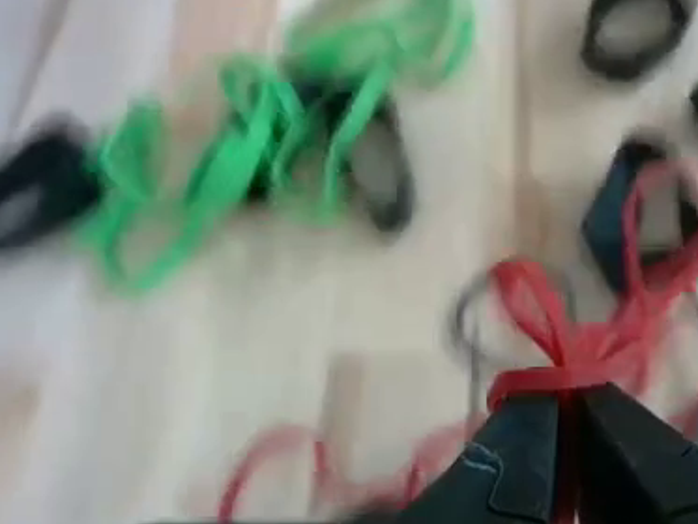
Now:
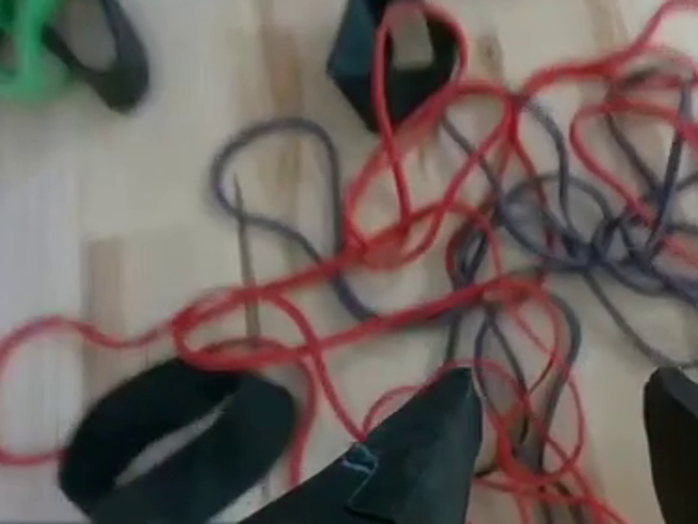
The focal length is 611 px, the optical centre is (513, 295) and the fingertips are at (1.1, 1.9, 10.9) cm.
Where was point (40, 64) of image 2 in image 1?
[333, 189]
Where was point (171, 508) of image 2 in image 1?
out of view
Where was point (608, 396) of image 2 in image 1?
out of view
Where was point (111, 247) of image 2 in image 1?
[355, 362]
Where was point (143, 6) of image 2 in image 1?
[418, 139]
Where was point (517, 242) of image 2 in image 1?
out of view
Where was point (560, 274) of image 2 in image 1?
out of view
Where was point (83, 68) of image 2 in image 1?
[367, 194]
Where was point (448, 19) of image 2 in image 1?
out of view
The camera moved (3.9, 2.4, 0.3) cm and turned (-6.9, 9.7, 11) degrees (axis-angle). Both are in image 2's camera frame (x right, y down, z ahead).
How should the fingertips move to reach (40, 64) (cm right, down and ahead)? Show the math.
Same point in image 1: (333, 189)
Lens distortion: small
Corrected for the turn = (333, 189) rotated by (6.9, -9.7, -11) degrees = (181, 152)
Parallax in x = 181 - 40 = 141 px
Pixels from centre = 181 - 513 = -332 px
Depth = (focal length * move right - pixels from centre * move ahead) / parallax = (611 * 3.9 - (-332) * 0.3) / 141 = (2382.9 - (-99.6)) / 141 = 2482.5 / 141 = 17.6 cm
Right of the camera ~ -13.8 cm
Down from the camera ~ -6.8 cm
From the fingertips = (right, down, depth) - fingertips = (-13.8, -6.8, 17.6) - (1.1, 1.9, 10.9) = (-14.9, -8.7, 6.7) cm
Is that point where the fingertips would close? no
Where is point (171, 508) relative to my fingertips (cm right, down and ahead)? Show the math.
Same point in image 1: out of view, so can't triangulate
Estimated depth ~ 14.3 cm
Right of the camera = (x - centre x) * depth / focal length = (171 - 513) * 14.3 / 611 = -8.0 cm
Down from the camera = (y - centre y) * depth / focal length = (508 - 295) * 14.3 / 611 = 5.0 cm
From the fingertips = (right, down, depth) - fingertips = (-8.0, 5.0, 14.3) - (1.1, 1.9, 10.9) = (-9.1, 3.1, 3.4) cm
Is that point where the fingertips would close? no
